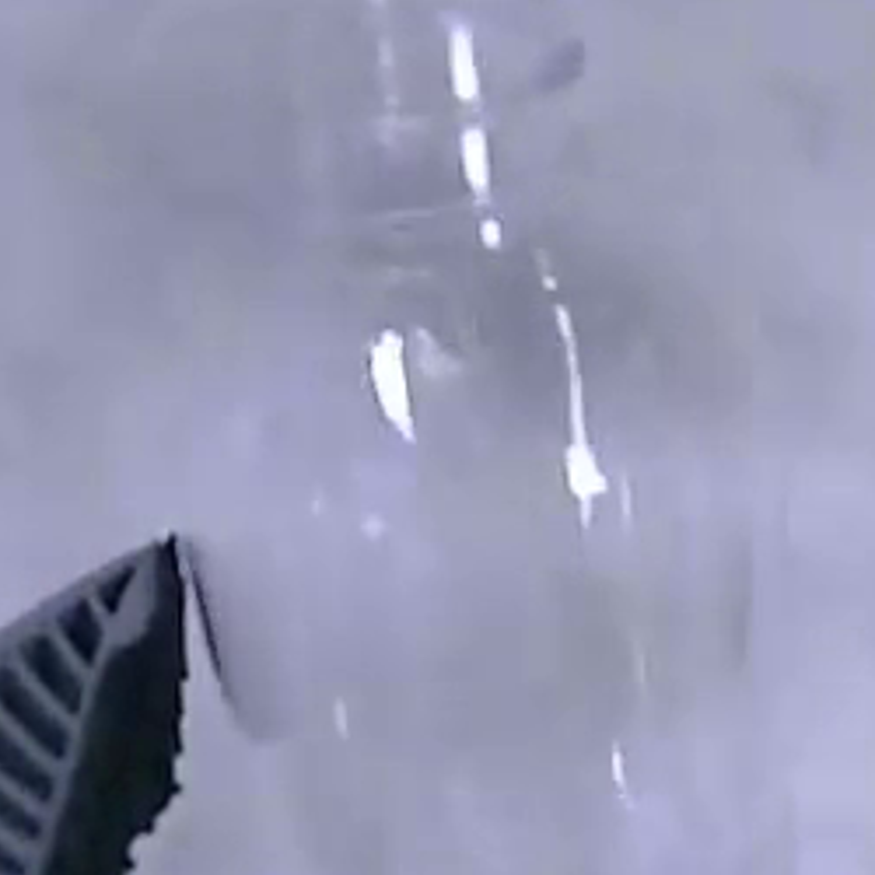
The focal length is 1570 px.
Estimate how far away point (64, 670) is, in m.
0.110
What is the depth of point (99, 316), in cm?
13.4
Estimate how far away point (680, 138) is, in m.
0.128
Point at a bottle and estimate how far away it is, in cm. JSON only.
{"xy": [481, 589], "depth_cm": 14.5}
